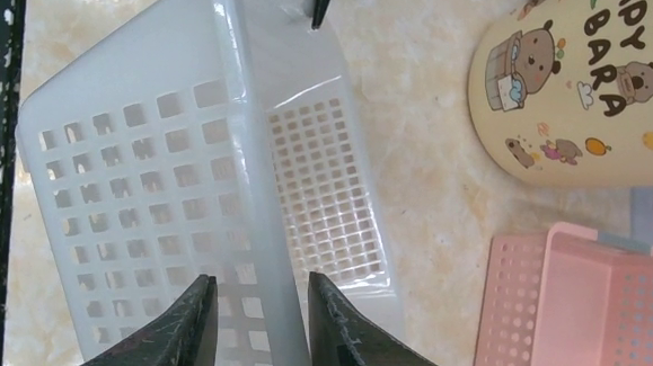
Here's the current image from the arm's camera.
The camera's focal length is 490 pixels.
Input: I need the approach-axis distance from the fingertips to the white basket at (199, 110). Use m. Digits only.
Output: 0.034
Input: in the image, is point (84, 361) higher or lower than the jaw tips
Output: lower
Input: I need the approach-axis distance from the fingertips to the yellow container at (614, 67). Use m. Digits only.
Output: 0.240
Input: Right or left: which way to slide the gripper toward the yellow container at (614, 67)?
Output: right
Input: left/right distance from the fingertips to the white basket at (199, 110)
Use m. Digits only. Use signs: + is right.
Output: -0.019
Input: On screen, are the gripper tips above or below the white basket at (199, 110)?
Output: below
